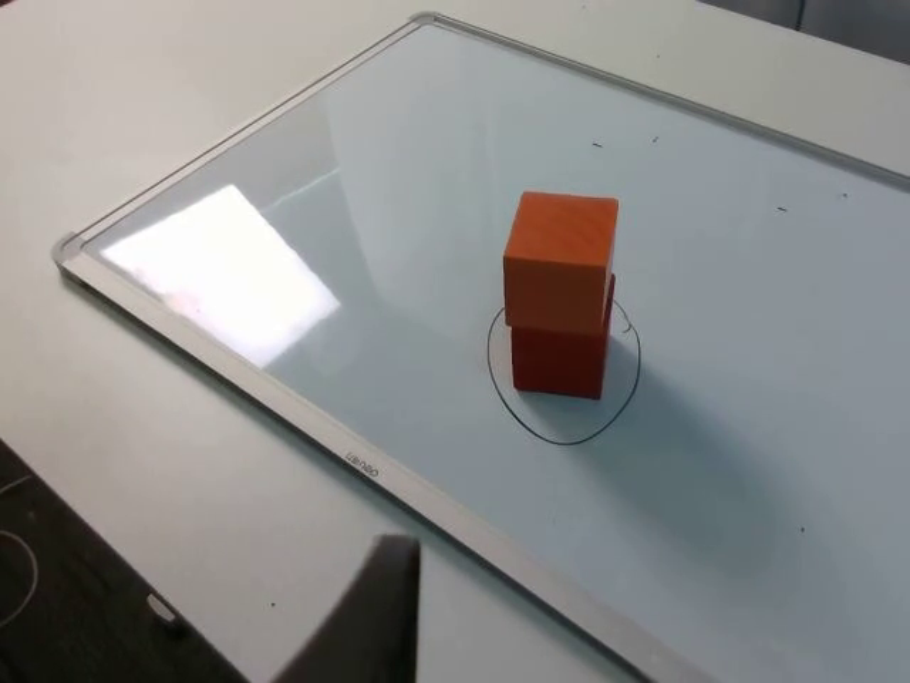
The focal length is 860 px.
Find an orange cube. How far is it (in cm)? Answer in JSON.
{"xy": [558, 262], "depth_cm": 40.2}
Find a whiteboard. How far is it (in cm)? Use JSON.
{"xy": [721, 539], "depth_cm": 41.8}
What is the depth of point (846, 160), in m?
0.60
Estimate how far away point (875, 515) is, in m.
0.42
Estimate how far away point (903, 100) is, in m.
0.66
